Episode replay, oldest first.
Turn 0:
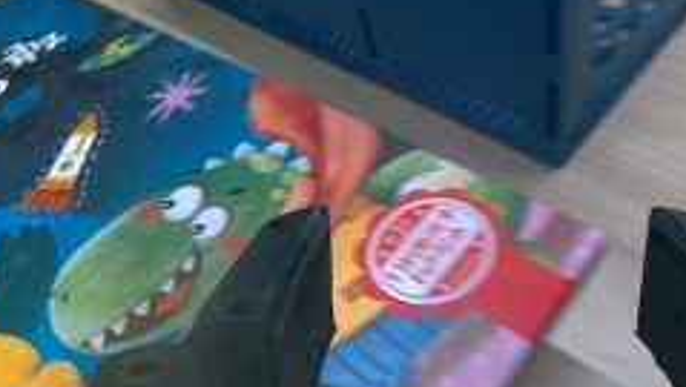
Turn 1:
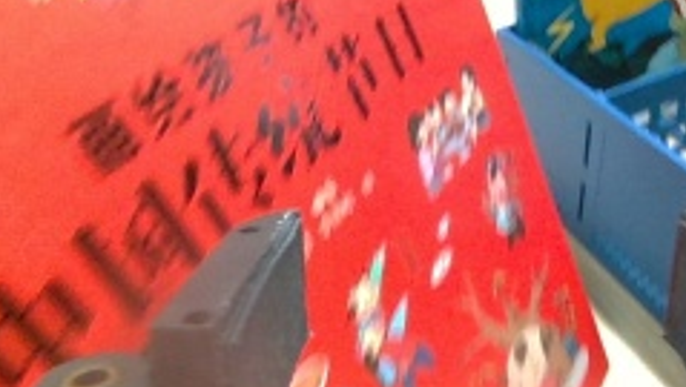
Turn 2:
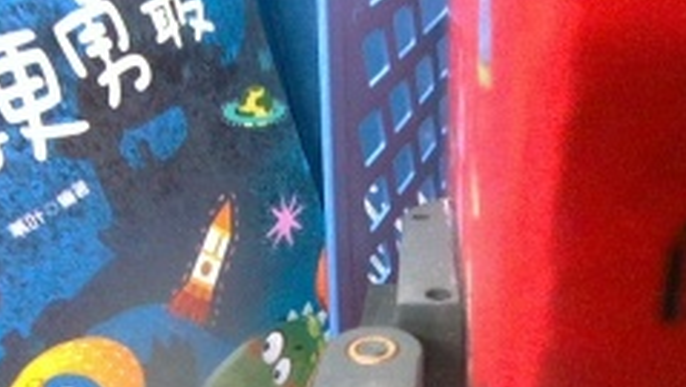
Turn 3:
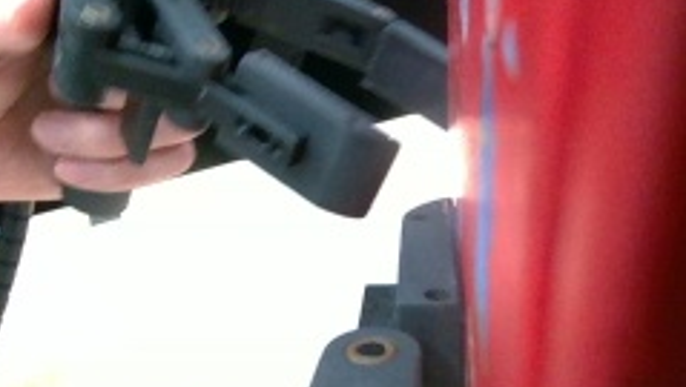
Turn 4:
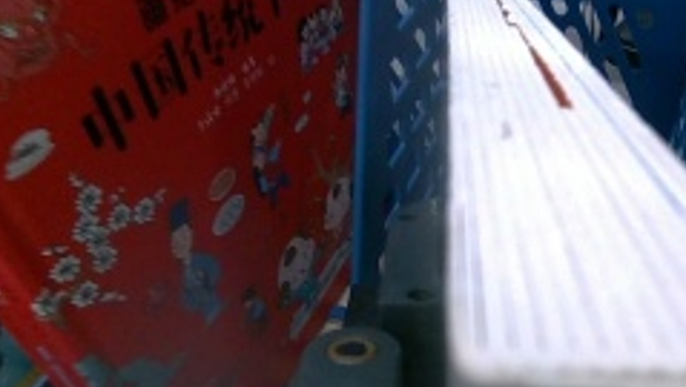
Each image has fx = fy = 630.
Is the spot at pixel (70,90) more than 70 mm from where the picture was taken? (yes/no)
yes
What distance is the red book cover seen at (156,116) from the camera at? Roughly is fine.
176 mm
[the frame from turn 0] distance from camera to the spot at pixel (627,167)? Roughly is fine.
208 mm
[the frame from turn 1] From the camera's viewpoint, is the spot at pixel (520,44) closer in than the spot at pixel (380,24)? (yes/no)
no
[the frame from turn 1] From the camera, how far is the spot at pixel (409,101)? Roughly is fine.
169 mm
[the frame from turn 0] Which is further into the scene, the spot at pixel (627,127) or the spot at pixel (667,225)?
the spot at pixel (627,127)
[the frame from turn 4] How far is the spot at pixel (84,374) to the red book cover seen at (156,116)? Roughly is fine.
71 mm
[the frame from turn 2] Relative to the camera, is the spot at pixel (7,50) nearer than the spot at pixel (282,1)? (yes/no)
yes
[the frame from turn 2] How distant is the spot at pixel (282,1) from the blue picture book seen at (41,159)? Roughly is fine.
106 mm
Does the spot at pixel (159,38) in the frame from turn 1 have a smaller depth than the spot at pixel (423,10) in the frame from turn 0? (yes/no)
yes
